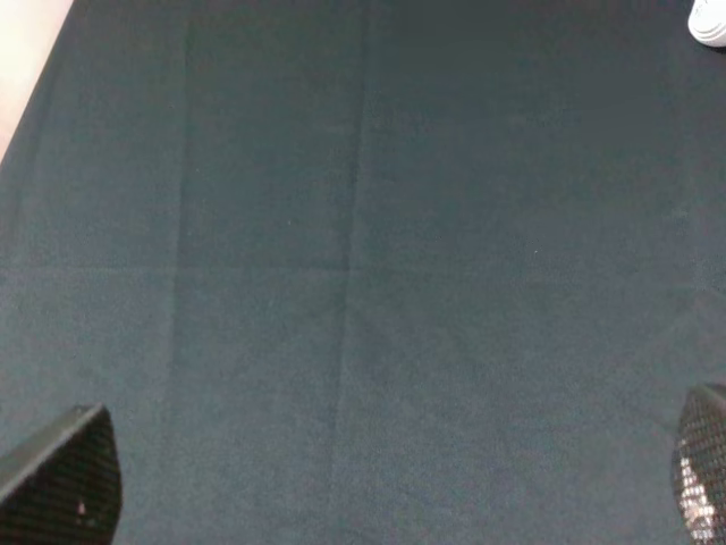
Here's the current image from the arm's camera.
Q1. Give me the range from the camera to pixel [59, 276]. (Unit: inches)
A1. I'd say 16.2in.

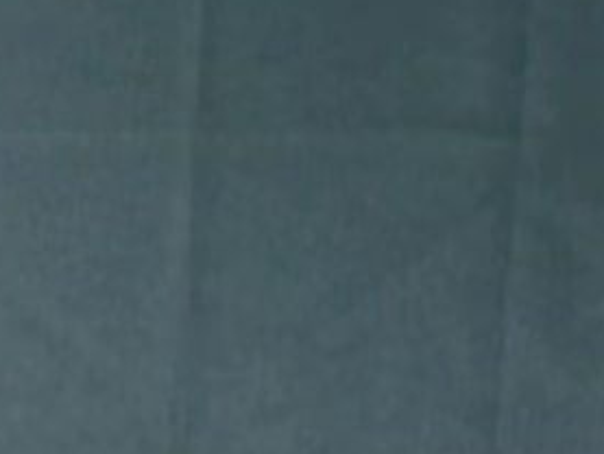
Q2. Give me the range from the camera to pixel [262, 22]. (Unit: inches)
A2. I'd say 17.5in.

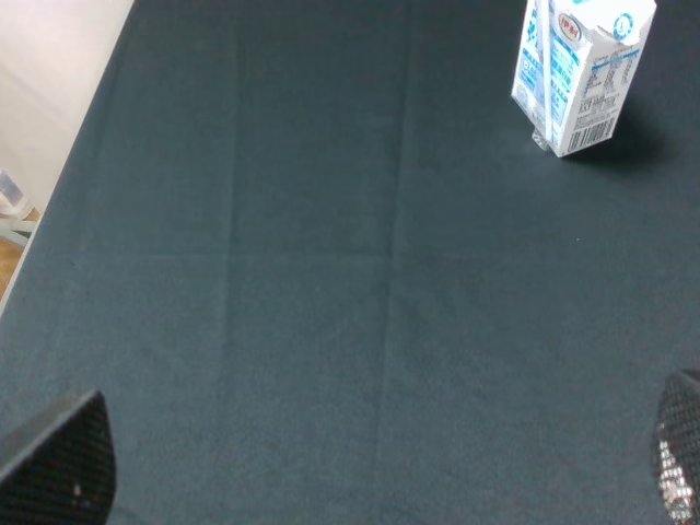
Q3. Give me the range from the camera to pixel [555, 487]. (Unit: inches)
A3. I'd say 13.3in.

